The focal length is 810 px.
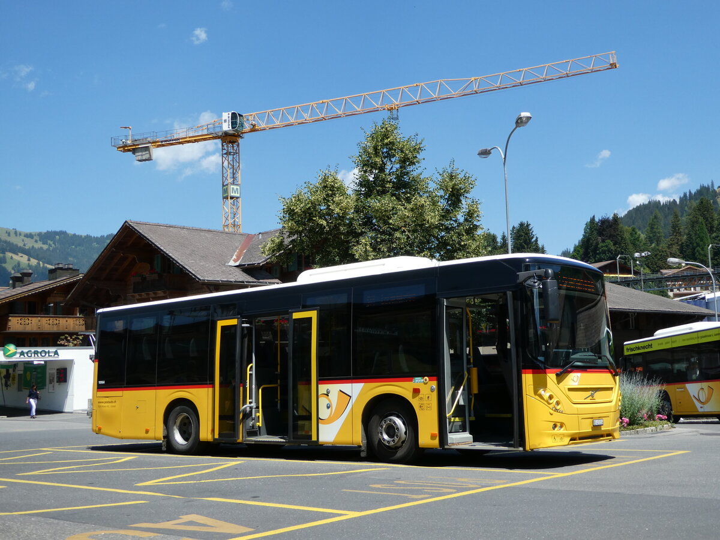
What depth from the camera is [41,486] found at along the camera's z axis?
11266 mm

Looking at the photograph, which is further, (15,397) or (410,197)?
(15,397)

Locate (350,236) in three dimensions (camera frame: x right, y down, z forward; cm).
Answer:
(-38, -130, 3103)

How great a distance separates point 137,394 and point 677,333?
18742mm

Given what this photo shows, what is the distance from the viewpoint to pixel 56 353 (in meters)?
43.4

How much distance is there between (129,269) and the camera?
46.7 meters

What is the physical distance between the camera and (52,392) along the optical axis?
150 ft

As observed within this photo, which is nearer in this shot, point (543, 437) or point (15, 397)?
point (543, 437)

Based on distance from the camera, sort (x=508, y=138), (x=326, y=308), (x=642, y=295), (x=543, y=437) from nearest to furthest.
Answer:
(x=543, y=437) → (x=326, y=308) → (x=508, y=138) → (x=642, y=295)

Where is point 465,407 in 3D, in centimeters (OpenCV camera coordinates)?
(165, 214, 1270)

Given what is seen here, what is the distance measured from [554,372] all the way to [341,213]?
19526mm

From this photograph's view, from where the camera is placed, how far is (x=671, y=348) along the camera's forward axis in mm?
27656

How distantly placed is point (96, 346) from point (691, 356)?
747 inches

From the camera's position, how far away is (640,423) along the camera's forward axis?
803 inches

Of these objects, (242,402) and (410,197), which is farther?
(410,197)

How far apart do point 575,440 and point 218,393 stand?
7.09 m

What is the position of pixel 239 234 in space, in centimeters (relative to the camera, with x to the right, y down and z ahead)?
(-726, -211, 4875)

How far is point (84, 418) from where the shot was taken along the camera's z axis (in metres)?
39.4

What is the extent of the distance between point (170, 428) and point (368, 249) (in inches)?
544

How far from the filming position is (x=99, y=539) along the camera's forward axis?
7.06m

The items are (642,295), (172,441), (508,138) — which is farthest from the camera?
(642,295)

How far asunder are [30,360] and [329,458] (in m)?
31.6

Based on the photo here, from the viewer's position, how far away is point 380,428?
13.4 metres
